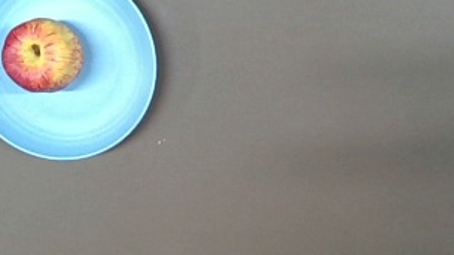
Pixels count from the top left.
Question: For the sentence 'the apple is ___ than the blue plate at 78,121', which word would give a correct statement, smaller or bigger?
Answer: Smaller.

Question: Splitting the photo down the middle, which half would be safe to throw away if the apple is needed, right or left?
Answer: Right.

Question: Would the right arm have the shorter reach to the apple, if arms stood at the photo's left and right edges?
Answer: No.

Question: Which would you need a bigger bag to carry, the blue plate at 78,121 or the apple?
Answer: The blue plate.

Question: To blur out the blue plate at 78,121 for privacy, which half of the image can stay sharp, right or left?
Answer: Right.

